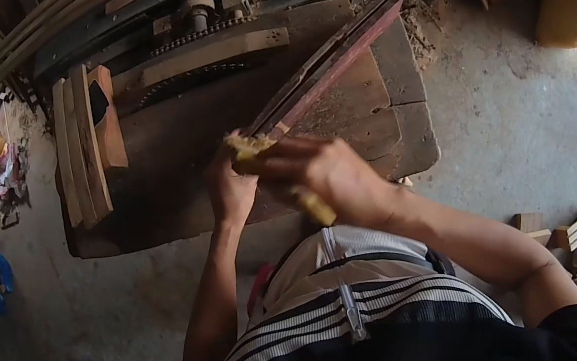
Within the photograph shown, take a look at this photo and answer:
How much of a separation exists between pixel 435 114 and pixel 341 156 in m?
1.192

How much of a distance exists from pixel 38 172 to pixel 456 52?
2647 millimetres

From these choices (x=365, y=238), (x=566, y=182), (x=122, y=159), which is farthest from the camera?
(x=566, y=182)

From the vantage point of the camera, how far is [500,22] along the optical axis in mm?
1204

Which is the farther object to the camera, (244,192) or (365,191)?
(244,192)

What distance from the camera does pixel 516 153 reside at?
118.9 centimetres

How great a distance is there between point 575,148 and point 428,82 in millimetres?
980

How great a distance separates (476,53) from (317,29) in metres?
1.216

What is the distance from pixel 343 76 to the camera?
48.3 centimetres

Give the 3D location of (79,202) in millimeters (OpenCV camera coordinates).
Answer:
(-370, 44, 453)

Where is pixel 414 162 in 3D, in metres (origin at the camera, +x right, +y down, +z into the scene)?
(0.209, -0.029, 0.482)

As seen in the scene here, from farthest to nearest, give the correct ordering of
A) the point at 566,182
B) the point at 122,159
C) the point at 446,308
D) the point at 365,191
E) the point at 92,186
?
the point at 566,182
the point at 122,159
the point at 92,186
the point at 365,191
the point at 446,308

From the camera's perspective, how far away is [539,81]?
3.900 feet

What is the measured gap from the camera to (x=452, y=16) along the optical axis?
1.256 metres

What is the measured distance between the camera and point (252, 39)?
1.554 ft

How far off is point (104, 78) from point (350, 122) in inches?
19.04

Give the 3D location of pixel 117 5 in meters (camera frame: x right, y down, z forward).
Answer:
(-0.453, -0.435, 0.609)

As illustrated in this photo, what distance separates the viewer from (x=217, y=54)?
464 millimetres

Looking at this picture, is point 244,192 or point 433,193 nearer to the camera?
point 244,192

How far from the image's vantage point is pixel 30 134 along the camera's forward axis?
1.601 metres

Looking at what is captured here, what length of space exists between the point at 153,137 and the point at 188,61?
15.3 cm

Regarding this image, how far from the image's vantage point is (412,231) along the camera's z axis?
0.916ft

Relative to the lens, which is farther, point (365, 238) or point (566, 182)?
point (566, 182)
